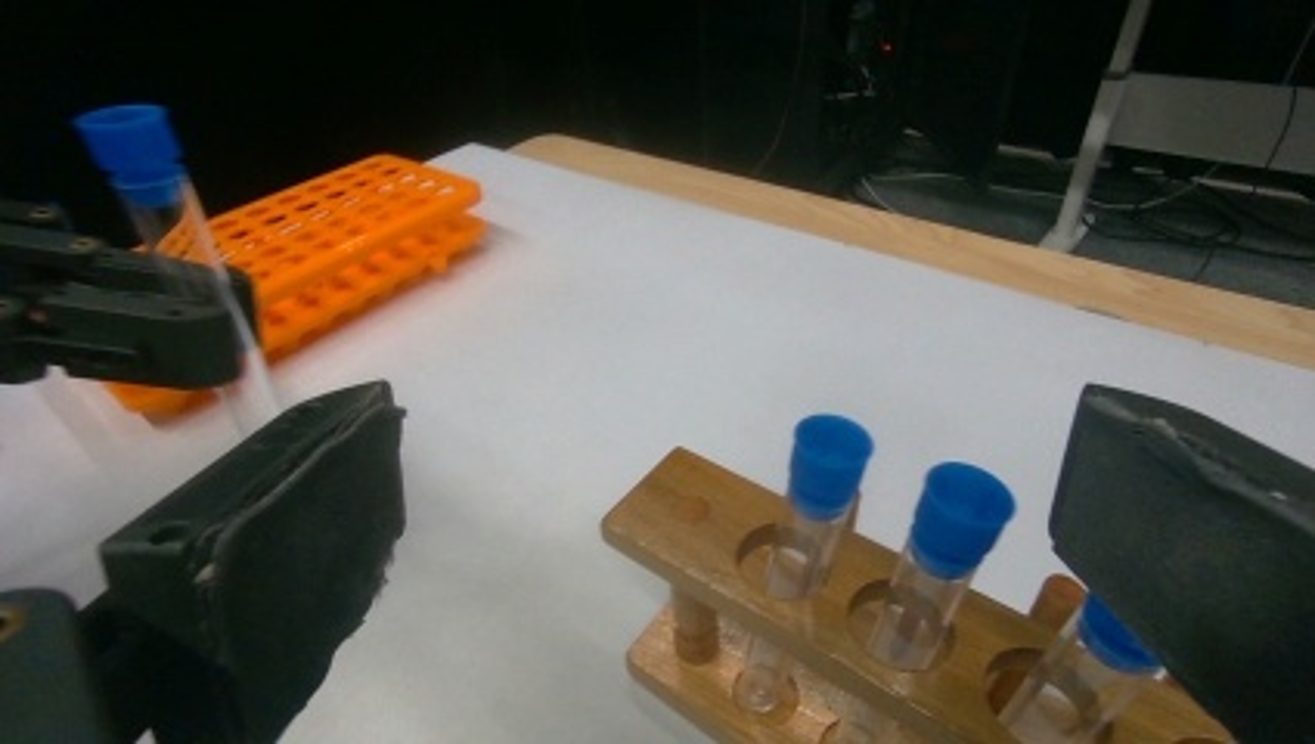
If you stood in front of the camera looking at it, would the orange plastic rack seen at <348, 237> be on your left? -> no
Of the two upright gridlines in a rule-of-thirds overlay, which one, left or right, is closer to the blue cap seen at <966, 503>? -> right
